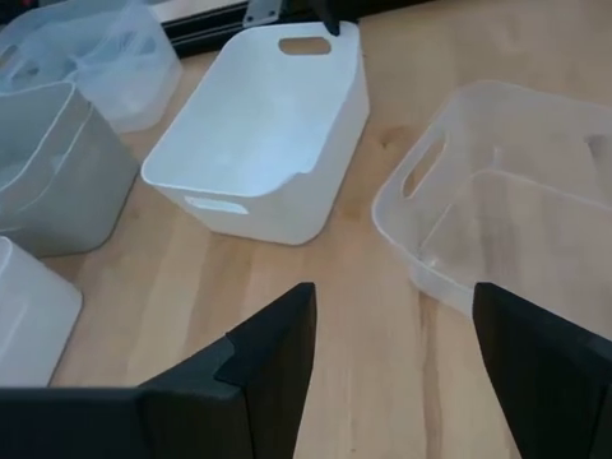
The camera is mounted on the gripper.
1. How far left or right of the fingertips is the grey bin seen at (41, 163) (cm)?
Left 27.7 centimetres.
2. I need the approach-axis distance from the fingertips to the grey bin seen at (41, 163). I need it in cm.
24.5 centimetres.
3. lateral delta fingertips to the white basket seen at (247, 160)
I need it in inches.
Left 4.9 inches.
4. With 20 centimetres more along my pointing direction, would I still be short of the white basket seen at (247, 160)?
Yes.
